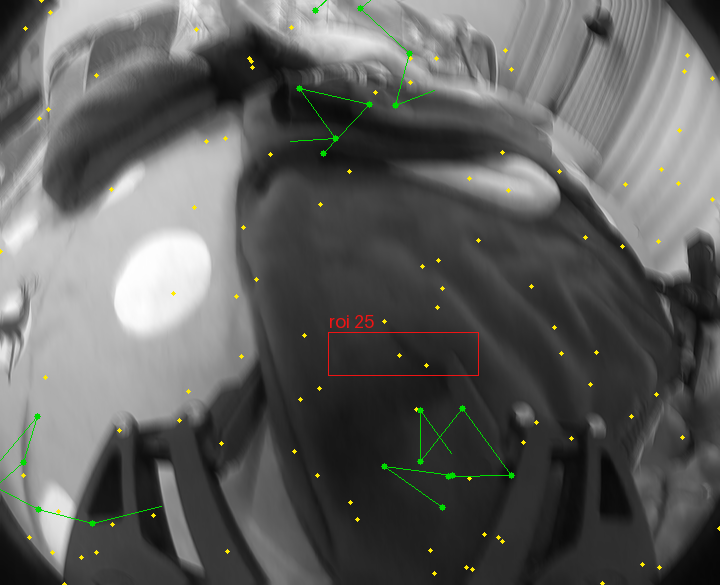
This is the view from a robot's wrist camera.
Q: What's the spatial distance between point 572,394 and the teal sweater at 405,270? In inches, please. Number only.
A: 5.2
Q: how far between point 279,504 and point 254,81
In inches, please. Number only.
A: 15.3
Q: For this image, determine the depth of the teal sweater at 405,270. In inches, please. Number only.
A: 6.1
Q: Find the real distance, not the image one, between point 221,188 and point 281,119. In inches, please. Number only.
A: 3.2
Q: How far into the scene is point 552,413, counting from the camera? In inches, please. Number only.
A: 4.7
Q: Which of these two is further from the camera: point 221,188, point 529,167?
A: point 529,167
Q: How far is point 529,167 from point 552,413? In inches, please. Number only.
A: 9.0
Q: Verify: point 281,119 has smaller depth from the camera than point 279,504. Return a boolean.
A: false
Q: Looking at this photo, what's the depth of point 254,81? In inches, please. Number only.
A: 9.8
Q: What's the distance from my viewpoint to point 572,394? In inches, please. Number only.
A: 4.8
